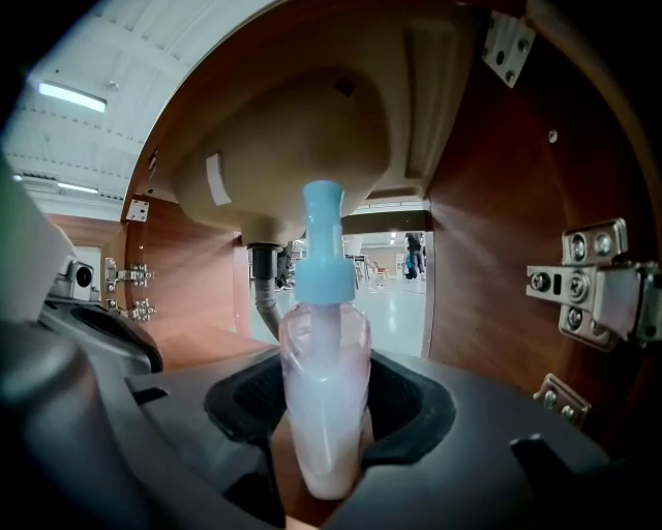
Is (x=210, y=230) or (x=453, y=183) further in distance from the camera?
(x=210, y=230)

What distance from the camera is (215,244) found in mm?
384

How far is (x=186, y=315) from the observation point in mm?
298

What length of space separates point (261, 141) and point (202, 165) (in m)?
0.092

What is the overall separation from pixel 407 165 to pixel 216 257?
50.1 centimetres

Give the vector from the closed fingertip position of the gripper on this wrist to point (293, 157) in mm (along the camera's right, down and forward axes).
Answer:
(-28, -159, 17)

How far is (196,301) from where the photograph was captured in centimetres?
32.5

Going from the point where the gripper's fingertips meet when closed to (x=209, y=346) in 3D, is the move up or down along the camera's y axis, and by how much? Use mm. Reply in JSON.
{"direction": "down", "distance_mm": 99}

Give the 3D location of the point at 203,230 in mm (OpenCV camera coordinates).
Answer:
(-342, -113, 345)

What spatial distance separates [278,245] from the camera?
0.232m

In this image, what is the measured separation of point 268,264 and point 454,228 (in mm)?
268

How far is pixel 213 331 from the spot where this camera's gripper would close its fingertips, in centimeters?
37.3

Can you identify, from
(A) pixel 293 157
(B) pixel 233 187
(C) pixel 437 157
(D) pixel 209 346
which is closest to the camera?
(A) pixel 293 157

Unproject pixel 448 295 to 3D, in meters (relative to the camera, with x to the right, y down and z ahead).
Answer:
(0.178, 0.035, 0.203)

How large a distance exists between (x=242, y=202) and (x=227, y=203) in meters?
0.021

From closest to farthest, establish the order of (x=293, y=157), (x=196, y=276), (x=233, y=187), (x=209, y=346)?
1. (x=293, y=157)
2. (x=233, y=187)
3. (x=209, y=346)
4. (x=196, y=276)

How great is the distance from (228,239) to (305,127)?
17.08 inches

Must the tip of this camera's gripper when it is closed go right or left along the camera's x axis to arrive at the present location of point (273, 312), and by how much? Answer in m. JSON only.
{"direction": "left", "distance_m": 0.083}

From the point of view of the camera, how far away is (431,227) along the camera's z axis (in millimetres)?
269

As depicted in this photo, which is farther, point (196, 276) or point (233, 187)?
point (196, 276)

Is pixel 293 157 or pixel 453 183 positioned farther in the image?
pixel 453 183

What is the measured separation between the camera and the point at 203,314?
1.124 feet

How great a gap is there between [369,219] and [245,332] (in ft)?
1.700

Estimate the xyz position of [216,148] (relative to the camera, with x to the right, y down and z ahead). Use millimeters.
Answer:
(-120, -131, 117)

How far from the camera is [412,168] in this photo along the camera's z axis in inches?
8.57

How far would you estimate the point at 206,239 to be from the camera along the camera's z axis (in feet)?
1.169

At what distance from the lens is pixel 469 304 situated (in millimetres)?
141
